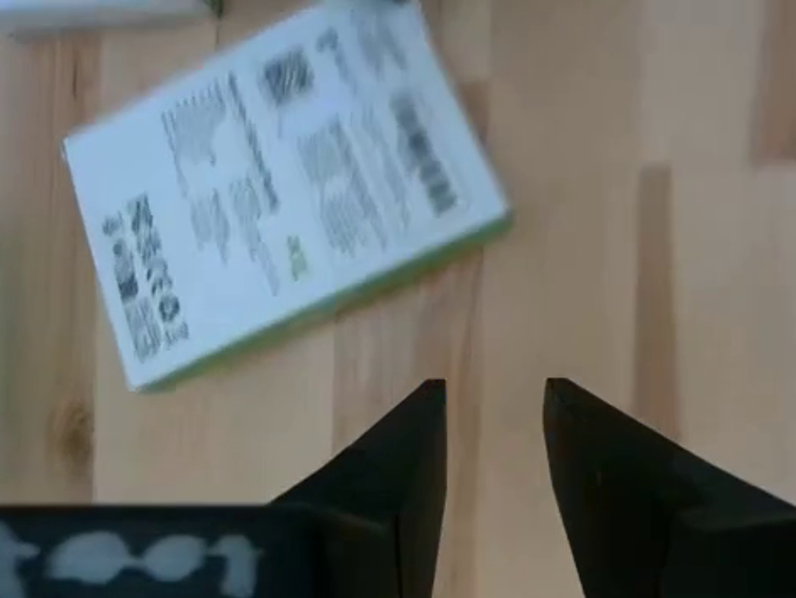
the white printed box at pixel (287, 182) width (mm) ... 80
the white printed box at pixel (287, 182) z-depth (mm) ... 153
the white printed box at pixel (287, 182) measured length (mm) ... 115
